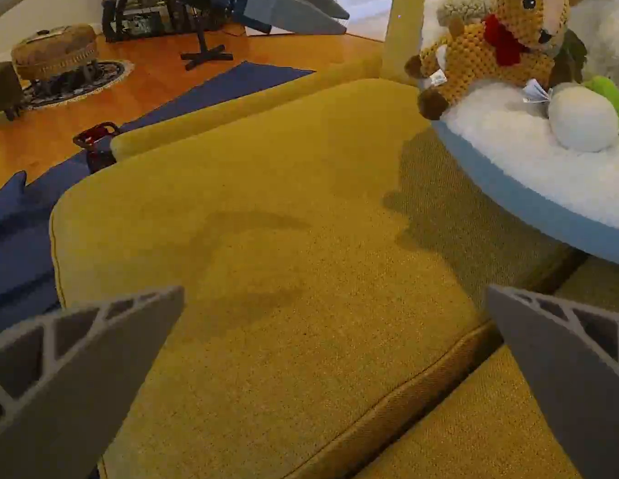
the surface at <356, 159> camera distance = 591 millimeters
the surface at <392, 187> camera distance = 531 millimeters
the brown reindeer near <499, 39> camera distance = 378 millimeters
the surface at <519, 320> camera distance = 95 millimeters
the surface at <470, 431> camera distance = 320 millimeters
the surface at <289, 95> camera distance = 914 millimeters
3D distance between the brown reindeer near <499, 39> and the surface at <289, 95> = 592 millimeters
